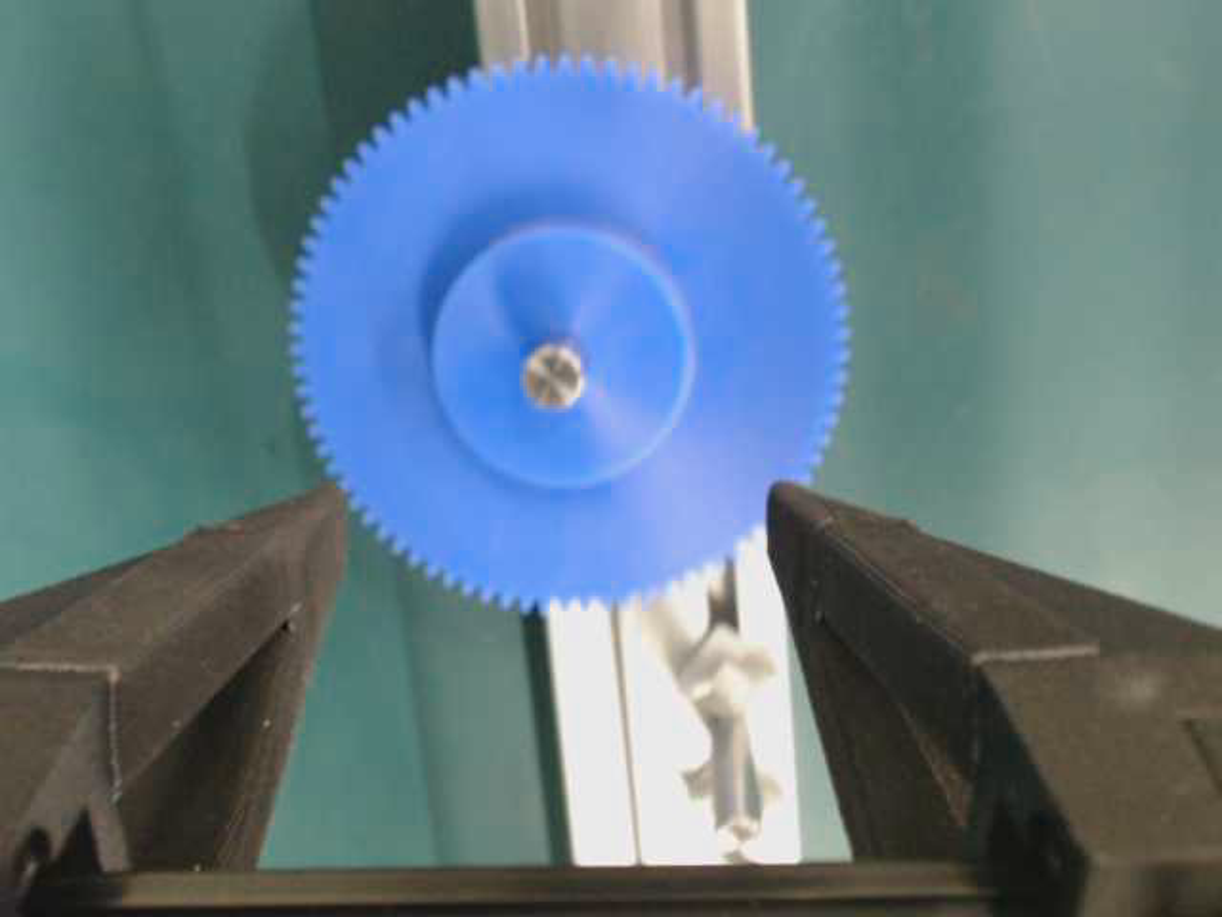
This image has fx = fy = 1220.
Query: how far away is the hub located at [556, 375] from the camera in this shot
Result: Around 242 millimeters
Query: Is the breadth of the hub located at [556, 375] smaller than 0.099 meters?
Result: Yes
